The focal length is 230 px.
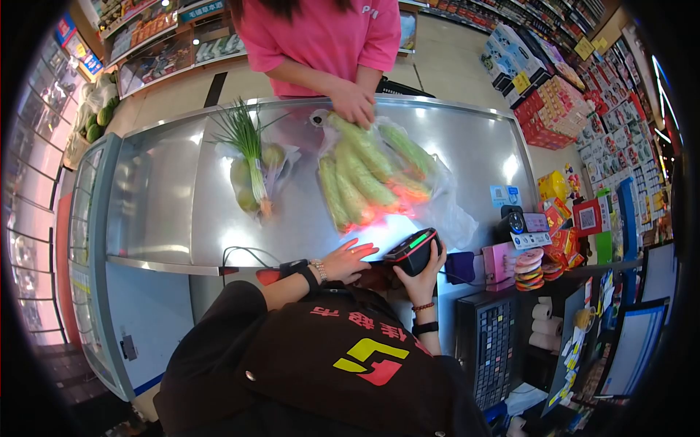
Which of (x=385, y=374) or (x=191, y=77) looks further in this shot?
(x=191, y=77)

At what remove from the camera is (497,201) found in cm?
66.3

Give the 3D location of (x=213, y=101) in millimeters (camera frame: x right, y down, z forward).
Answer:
(-1188, -929, 1571)

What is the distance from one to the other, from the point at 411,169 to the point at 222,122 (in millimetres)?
619

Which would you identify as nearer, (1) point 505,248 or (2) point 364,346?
(2) point 364,346

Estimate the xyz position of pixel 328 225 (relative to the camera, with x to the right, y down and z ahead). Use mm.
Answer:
(-50, 49, 591)

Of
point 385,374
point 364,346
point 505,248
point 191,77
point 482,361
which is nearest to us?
point 385,374

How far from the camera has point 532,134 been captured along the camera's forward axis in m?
1.575

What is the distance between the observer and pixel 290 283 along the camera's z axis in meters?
0.446

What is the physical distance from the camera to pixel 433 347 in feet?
1.331

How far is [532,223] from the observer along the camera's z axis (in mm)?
563

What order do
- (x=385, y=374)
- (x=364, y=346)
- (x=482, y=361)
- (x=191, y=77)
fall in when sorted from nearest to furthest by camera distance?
1. (x=385, y=374)
2. (x=364, y=346)
3. (x=482, y=361)
4. (x=191, y=77)

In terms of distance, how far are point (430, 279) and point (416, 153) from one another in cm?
33.0

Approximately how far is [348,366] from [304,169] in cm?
53.2

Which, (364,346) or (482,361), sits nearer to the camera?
(364,346)

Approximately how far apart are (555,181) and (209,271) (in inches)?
50.96

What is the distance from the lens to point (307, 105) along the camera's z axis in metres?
0.664

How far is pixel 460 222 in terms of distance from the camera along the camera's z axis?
22.09 inches

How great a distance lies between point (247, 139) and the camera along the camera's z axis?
0.546 meters

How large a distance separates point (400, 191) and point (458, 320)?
421 mm

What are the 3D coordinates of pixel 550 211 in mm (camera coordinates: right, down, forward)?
(771, 19, 594)

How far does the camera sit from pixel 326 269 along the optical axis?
0.505 m

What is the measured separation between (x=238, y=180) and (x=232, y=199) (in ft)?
0.340
